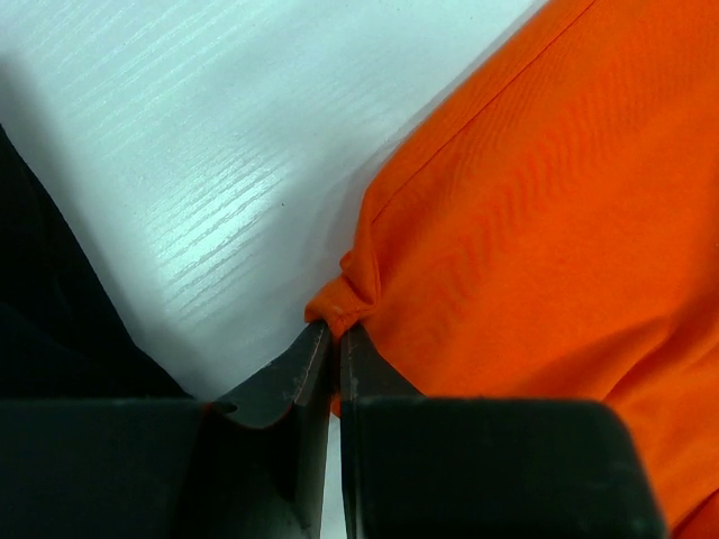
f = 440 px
Of the spot at pixel column 717, row 168 and the spot at pixel column 167, row 92, which sits deeper in the scene? Tell me briefly.
The spot at pixel column 717, row 168.
quick check: the spot at pixel column 454, row 120 or the spot at pixel column 693, row 412 closer to cam? Answer in a sentence.
The spot at pixel column 454, row 120 is closer to the camera.
Does the gap between the lens and the spot at pixel column 461, row 335 exceed 0.08 metres?
yep
